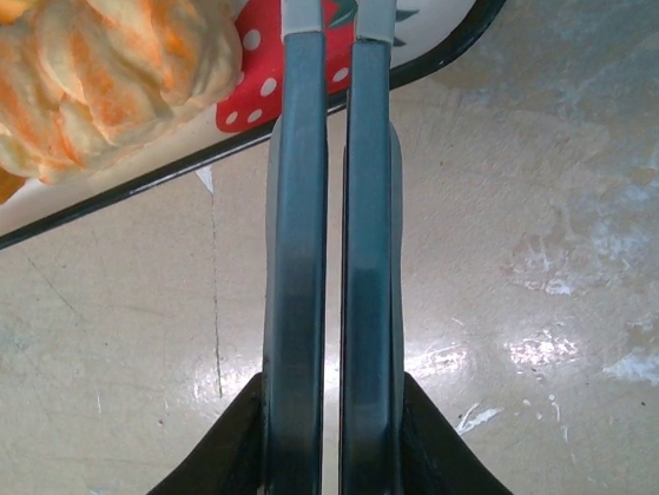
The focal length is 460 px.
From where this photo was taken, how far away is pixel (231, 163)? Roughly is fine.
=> 0.20 m.
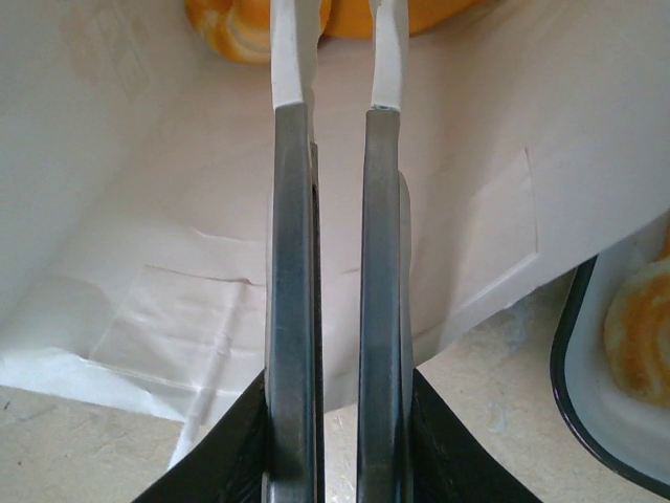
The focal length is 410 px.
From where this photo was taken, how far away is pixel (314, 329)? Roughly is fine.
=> 0.08 m.
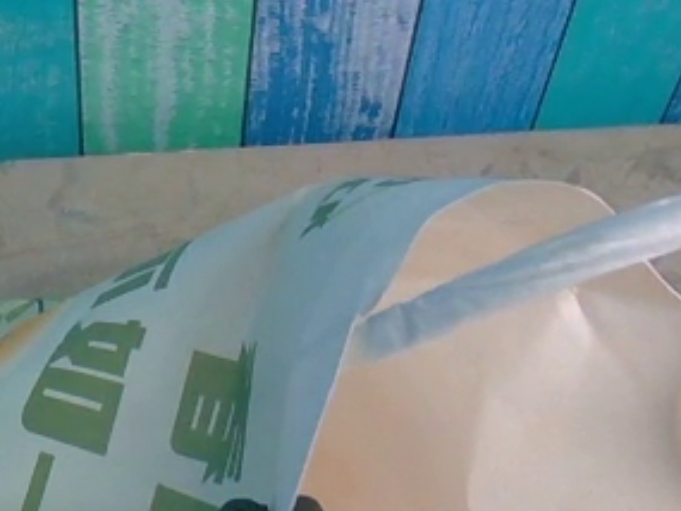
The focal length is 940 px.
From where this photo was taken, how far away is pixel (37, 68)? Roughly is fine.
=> 0.49 m.
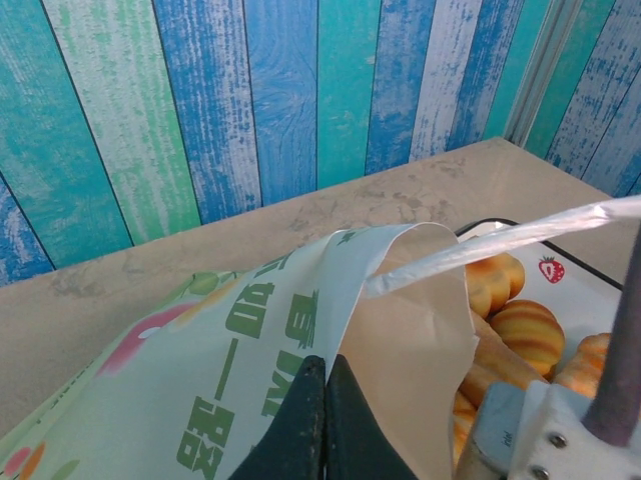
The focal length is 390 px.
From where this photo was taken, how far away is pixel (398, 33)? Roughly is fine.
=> 0.55 m.
